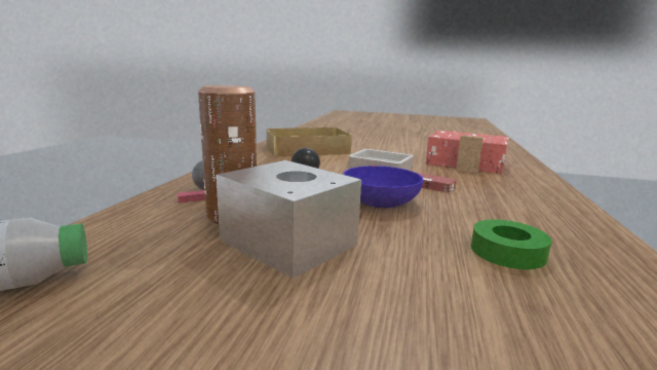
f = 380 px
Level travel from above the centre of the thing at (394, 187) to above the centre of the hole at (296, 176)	153 millimeters
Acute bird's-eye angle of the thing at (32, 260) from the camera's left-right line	27°
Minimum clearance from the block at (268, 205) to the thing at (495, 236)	104 millimeters
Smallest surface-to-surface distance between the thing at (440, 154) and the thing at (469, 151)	11 millimeters
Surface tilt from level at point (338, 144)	90°
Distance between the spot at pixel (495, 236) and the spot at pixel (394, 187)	119 millimeters
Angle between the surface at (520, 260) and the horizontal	90°
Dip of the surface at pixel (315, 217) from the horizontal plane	90°
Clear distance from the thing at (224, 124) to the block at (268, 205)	13 millimeters
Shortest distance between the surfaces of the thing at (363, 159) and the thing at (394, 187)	84 millimeters
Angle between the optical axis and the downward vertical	73°
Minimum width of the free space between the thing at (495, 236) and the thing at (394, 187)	84 millimeters
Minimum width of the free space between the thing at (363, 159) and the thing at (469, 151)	70 millimeters
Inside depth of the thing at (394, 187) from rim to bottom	28 millimeters
